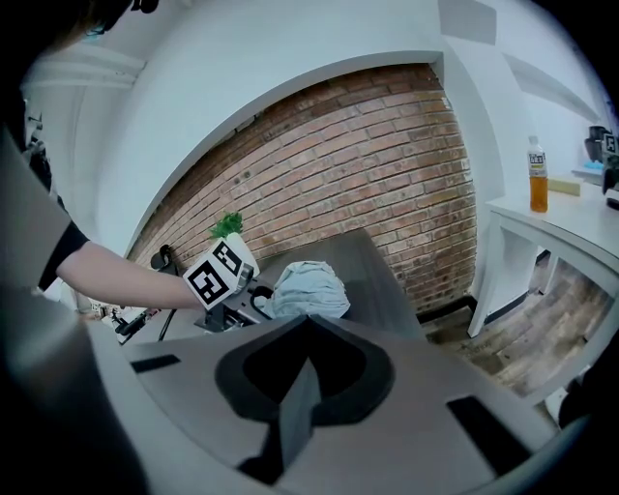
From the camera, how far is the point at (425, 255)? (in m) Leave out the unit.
0.648
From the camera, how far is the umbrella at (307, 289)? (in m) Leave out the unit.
0.213
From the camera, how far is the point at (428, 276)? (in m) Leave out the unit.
0.681
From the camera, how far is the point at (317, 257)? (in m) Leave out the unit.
0.541
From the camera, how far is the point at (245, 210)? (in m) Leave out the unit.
0.736
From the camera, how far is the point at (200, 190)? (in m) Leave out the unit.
0.741
